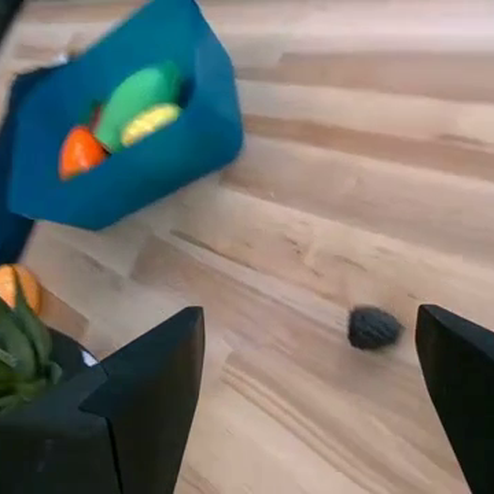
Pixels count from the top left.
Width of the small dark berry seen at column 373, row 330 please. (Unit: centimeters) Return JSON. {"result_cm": 2.8}
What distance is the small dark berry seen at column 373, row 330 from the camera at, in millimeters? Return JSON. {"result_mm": 218}
